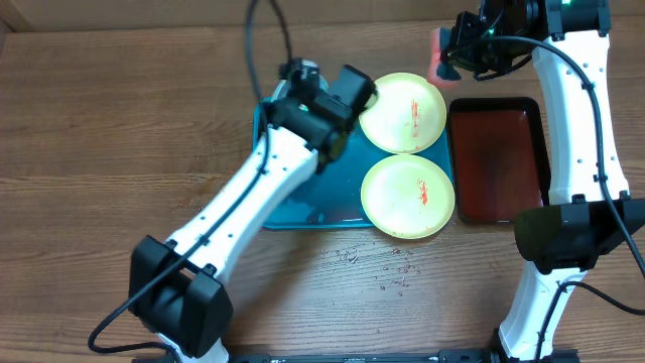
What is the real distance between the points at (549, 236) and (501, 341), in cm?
27.4
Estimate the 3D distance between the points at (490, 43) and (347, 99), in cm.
21.5
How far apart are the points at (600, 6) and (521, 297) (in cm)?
36.9
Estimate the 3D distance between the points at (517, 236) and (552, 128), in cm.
14.2
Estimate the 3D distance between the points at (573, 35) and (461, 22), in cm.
18.8
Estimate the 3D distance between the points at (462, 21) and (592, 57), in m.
0.208
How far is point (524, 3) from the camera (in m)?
0.502
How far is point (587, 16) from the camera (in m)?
0.480
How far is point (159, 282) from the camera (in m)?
0.474
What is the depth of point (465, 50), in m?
0.643
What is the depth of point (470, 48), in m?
0.647
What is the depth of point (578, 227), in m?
0.461
